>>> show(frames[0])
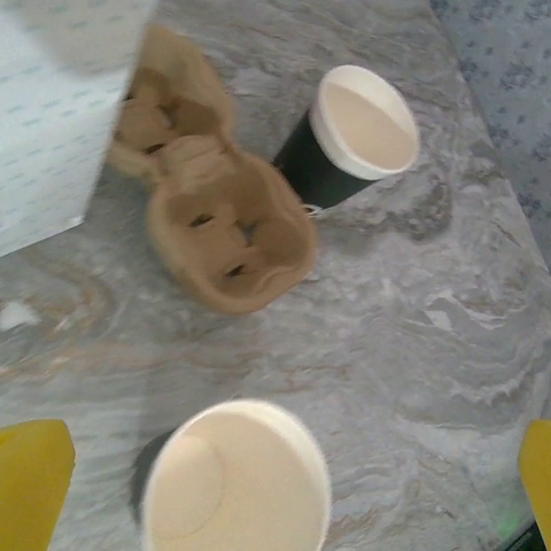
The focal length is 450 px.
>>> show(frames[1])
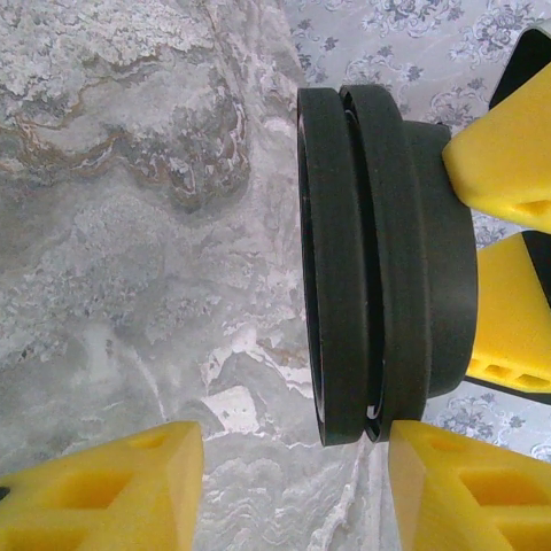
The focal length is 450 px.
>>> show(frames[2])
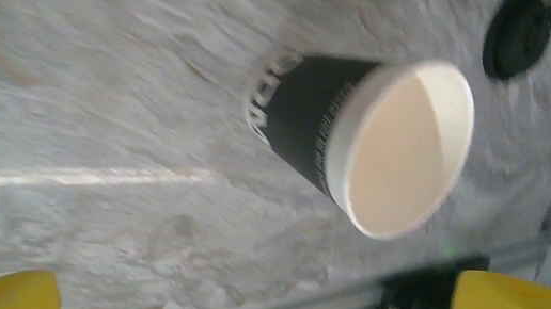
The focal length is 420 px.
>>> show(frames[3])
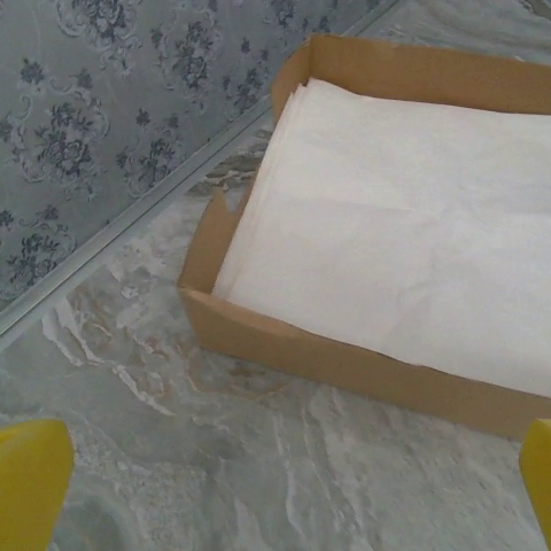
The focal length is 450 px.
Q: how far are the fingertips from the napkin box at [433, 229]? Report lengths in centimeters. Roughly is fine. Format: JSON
{"result_cm": 18}
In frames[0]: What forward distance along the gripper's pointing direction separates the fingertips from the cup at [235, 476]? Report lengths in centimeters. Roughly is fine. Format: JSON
{"result_cm": 14}
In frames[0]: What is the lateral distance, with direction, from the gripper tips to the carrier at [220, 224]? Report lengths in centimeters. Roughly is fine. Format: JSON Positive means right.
{"right_cm": -6}
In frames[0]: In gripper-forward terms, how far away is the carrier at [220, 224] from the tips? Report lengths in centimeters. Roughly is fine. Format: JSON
{"result_cm": 26}
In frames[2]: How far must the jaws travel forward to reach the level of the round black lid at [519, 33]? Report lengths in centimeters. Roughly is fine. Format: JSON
{"result_cm": 32}
